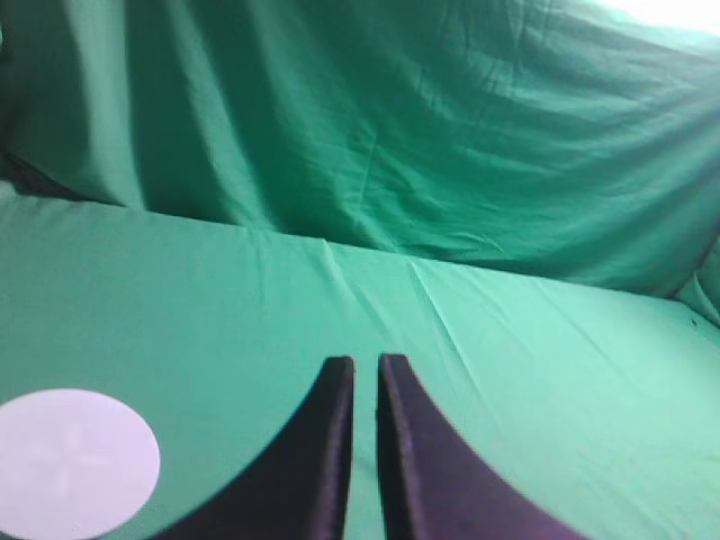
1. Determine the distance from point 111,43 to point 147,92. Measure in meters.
About 0.066 m, straight-line.
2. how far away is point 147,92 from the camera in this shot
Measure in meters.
Maybe 0.678 m.
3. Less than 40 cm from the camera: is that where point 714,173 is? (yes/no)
no
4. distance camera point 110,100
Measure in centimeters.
Roughly 66.0 cm.
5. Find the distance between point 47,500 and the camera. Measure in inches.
Point 47,500 sits about 13.3 in away.
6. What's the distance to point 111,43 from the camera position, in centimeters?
Looks like 63.6 cm.
